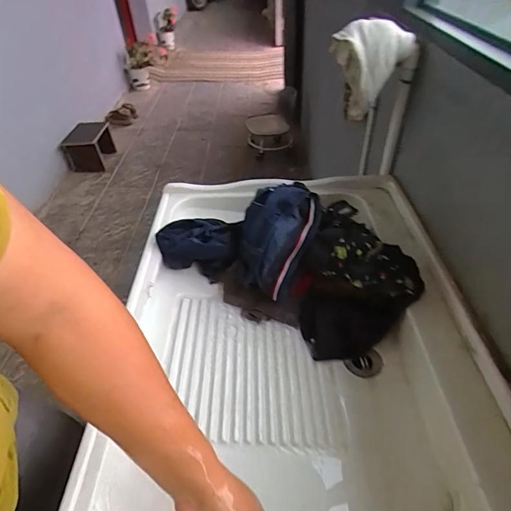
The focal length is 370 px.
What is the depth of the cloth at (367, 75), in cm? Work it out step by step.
Opposite edges: (411, 32), (346, 118)
True size ≈ 21.8 cm
Size in pixels = √((411 − 346)² + (118 − 32)²) = 108 px
Distance = focal length × true size ÷ size in pixels = 370 × 21.8 ÷ 108 = 74.7 cm
